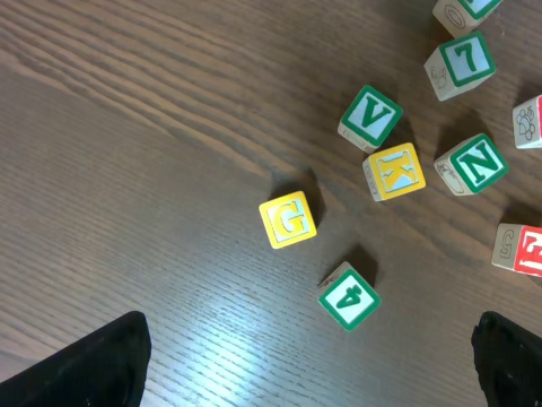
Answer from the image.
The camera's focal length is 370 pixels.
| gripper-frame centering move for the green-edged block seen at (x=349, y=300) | right: 26 millimeters; down: 84 millimeters |
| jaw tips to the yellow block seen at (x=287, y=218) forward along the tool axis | 134 millimeters |
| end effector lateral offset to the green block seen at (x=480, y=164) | right: 110 millimeters |
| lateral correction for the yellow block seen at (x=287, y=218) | left |
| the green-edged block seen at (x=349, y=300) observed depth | 232 millimeters |
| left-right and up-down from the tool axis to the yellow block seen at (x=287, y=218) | left: 13 millimeters; down: 39 millimeters |
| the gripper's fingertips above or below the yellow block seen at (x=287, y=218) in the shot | below |
